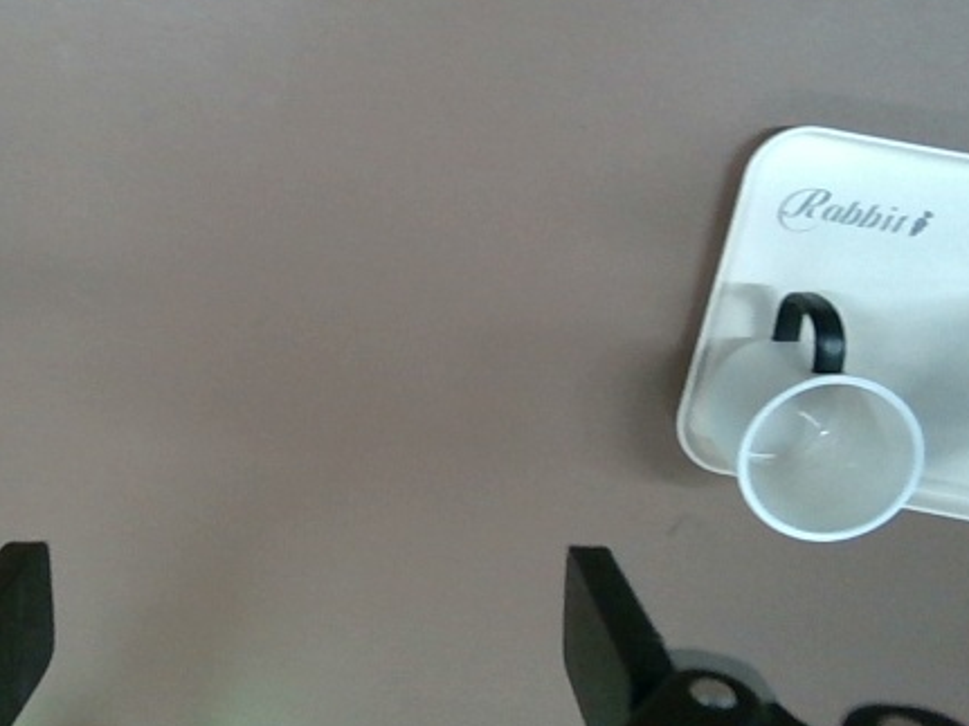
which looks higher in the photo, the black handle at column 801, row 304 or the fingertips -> The black handle at column 801, row 304.
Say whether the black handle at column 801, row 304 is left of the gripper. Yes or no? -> No
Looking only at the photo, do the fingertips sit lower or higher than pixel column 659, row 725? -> Higher.
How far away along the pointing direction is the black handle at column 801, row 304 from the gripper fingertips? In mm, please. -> 325 millimetres.
